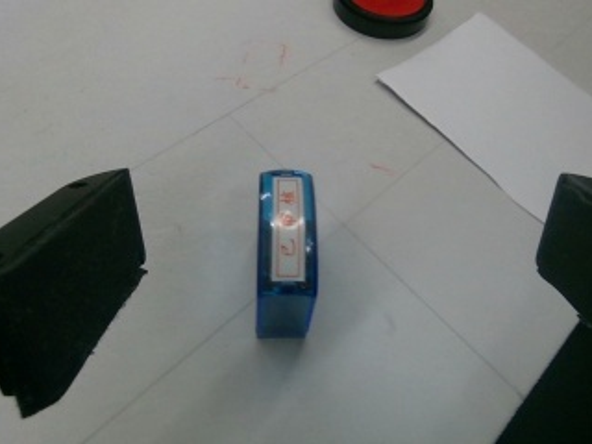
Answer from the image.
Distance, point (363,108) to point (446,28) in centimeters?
10 centimetres
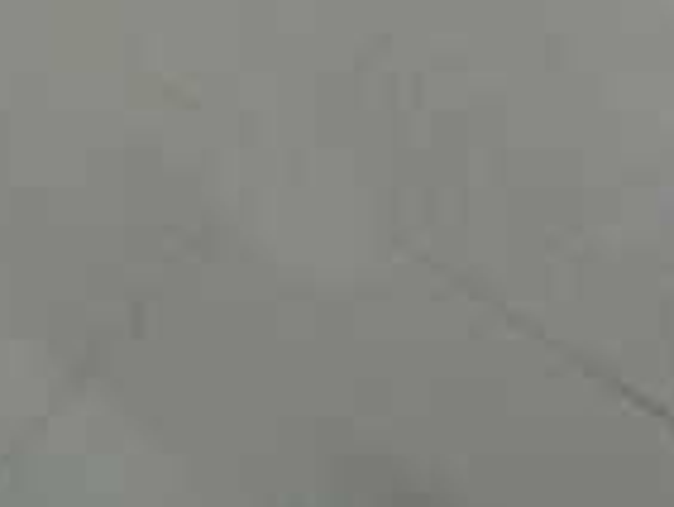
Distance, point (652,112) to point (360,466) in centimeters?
9 centimetres
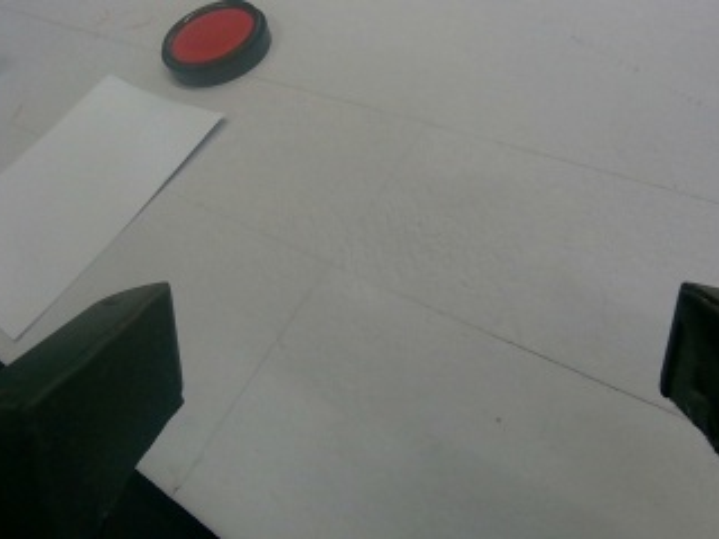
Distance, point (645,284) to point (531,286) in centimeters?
4 centimetres
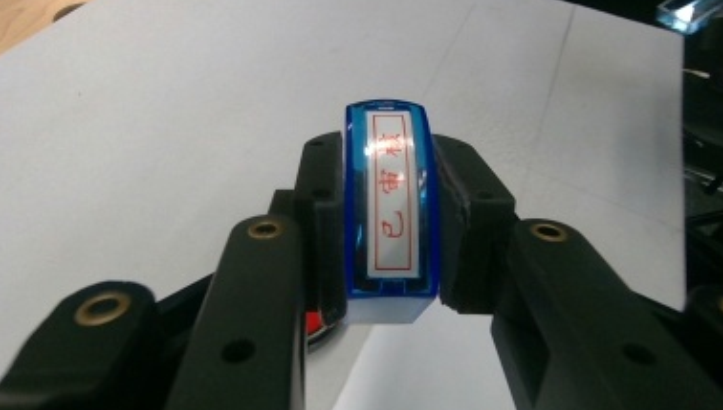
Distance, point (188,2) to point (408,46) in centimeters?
20 centimetres
